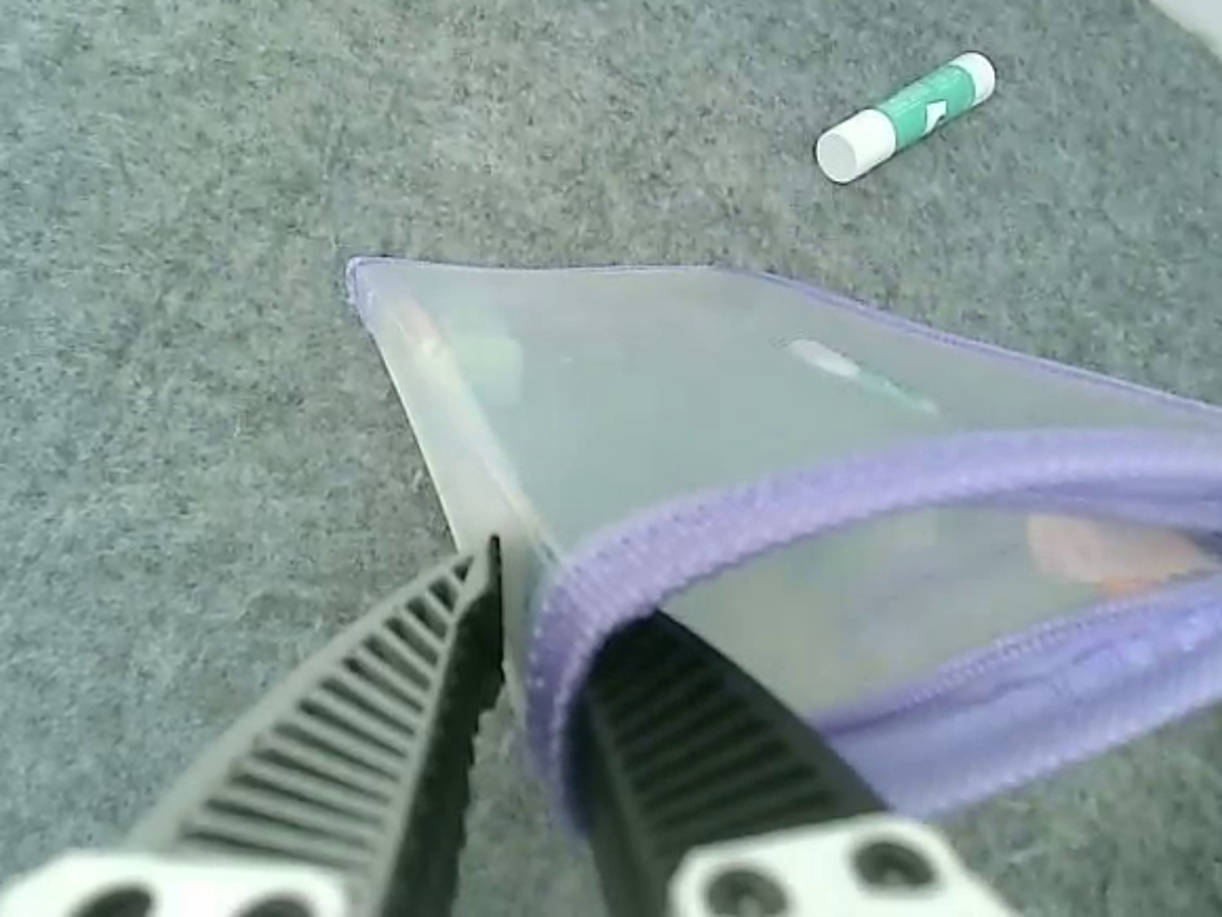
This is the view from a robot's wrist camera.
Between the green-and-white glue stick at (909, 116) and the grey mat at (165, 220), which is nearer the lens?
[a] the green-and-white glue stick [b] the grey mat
b
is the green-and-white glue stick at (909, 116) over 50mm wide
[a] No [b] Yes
a
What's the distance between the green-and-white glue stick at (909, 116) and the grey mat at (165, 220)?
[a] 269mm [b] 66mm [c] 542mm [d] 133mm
a
